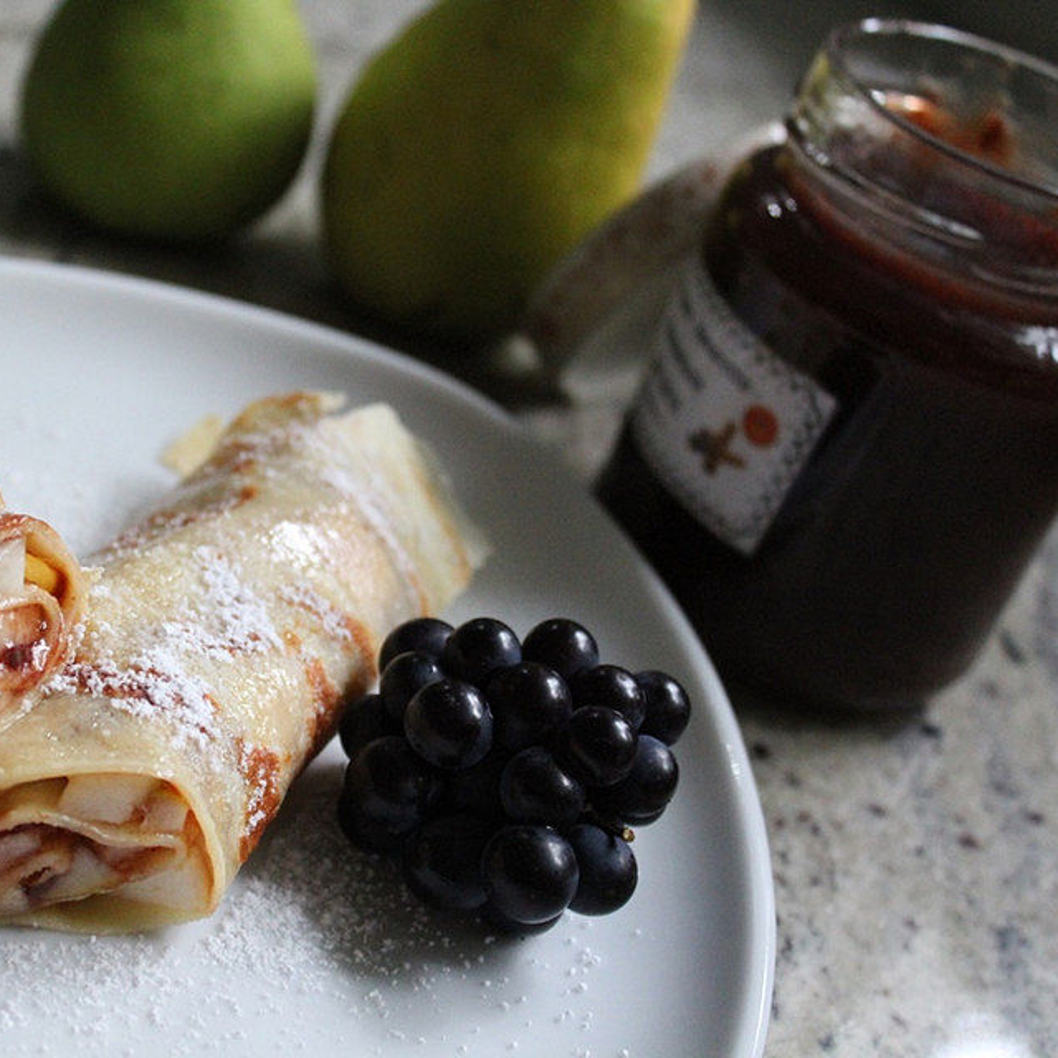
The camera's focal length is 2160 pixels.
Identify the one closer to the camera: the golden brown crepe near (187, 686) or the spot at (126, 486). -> The golden brown crepe near (187, 686) is closest.
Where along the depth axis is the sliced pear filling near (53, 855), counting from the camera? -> About 0.329 m from the camera.
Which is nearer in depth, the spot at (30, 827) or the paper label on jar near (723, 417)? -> The spot at (30, 827) is closer.
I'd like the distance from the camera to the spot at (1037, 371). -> Roughly 0.371 m from the viewpoint.
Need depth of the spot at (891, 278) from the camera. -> 0.380 m from the camera.
